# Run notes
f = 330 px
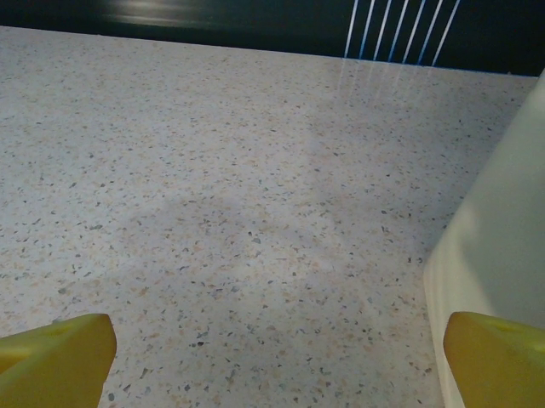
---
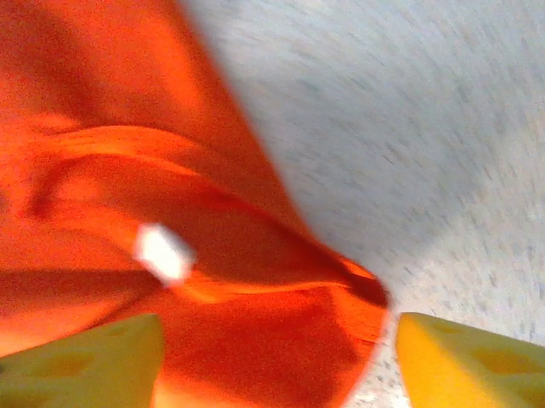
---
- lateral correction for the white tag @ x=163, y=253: Left
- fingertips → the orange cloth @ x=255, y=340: 5 cm
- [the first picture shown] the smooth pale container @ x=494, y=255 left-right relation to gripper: Right
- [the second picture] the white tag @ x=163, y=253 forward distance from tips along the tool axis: 4 cm
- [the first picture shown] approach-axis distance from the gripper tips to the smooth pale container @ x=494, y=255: 5 cm
